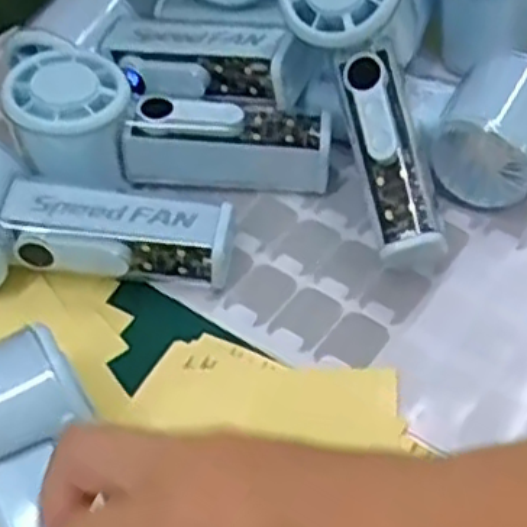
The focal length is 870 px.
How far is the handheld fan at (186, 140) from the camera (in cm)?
43.2
